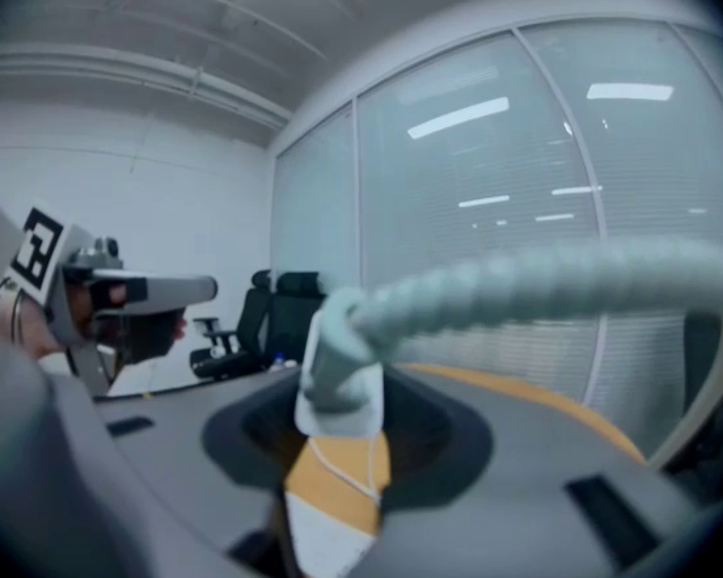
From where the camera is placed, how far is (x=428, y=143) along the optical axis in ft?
2.570

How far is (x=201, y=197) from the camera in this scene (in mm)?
1367

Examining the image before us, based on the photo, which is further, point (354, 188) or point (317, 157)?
point (317, 157)

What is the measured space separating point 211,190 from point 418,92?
187.3cm

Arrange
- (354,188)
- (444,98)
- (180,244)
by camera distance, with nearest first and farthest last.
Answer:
(444,98) → (354,188) → (180,244)

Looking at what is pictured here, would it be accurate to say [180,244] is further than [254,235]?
No

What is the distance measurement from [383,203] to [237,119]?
2.126 metres

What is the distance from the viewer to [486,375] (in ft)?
2.259

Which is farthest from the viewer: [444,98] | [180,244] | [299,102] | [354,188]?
[299,102]

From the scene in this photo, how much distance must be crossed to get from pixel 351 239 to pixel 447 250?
0.547 meters

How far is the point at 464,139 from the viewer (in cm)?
68.1

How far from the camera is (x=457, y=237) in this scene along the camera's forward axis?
763 millimetres

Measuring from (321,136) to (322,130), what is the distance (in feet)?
0.192

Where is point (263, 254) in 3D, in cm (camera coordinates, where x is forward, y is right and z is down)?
(183.7, -98.8, -33.7)

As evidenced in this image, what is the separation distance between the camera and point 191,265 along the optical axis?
4.498ft

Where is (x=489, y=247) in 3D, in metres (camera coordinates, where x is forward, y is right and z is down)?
(0.689, 0.497, -0.153)

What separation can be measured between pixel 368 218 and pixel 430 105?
2.268 feet

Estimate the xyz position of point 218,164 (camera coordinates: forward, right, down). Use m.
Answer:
(1.434, -1.408, -1.213)

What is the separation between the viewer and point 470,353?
75.4 centimetres

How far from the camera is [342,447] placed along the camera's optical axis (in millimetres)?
380

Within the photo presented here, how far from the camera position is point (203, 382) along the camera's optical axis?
4.706 feet

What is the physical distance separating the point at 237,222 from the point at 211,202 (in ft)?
1.039
